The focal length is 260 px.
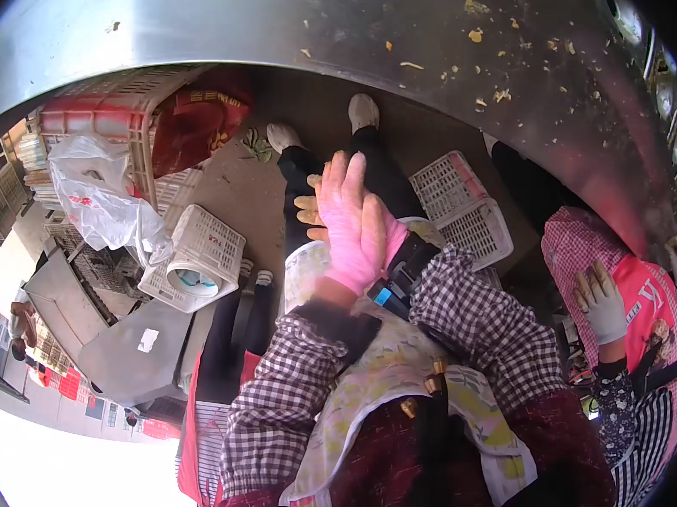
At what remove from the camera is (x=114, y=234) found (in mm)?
370

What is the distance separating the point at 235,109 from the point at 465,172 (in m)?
0.74

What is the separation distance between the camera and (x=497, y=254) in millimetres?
916

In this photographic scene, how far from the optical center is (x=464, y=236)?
1058 millimetres

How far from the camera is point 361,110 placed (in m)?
0.75

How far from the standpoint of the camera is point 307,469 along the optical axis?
158 millimetres

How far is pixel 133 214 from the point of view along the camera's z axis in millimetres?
377

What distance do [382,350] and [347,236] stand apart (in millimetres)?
148

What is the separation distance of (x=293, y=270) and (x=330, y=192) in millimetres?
265

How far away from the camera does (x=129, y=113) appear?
10.06 inches

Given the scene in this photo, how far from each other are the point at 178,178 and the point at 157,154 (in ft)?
0.37

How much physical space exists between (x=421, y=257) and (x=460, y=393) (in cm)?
16.3

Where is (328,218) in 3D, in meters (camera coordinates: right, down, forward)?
(-0.013, -0.046, 0.339)

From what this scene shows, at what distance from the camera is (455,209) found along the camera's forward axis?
0.77 metres

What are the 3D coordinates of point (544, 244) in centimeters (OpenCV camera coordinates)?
(50.0, -2.7, 49.5)

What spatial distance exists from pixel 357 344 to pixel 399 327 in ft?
0.20

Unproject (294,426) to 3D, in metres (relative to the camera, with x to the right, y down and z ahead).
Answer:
(-0.046, 0.192, 0.245)

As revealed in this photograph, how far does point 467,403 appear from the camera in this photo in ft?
0.59
